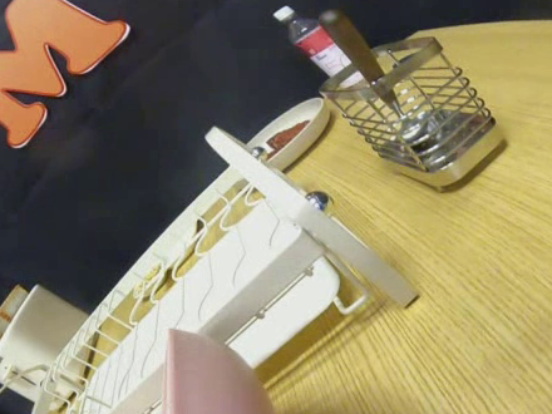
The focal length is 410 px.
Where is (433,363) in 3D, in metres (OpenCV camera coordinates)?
(0.079, 0.084, 0.178)

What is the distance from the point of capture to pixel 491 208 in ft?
0.79

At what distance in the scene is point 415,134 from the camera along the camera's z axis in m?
0.25

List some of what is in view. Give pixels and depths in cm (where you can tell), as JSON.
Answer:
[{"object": "metal spoon", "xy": [360, 58]}, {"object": "white wire dish rack", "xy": [228, 307]}, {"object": "small bottle", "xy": [310, 38], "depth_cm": 54.3}, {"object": "wire-mesh basket", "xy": [414, 114]}]

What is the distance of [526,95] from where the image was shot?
31.4 cm

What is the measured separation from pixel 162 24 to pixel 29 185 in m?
0.45

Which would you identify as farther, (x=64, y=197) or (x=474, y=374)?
(x=64, y=197)

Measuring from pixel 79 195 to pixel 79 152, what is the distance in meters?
0.10

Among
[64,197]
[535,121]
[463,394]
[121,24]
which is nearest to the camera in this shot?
[463,394]

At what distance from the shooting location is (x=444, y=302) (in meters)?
0.21

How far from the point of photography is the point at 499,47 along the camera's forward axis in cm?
44.5

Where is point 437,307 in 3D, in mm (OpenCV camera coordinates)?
(89, 59, 207)

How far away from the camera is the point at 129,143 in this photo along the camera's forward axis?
0.77 meters

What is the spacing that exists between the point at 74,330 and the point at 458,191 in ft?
2.00

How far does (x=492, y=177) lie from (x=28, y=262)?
0.92 meters

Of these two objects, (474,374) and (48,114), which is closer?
(474,374)

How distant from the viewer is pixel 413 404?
163 mm

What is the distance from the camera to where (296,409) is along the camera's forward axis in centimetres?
20.7
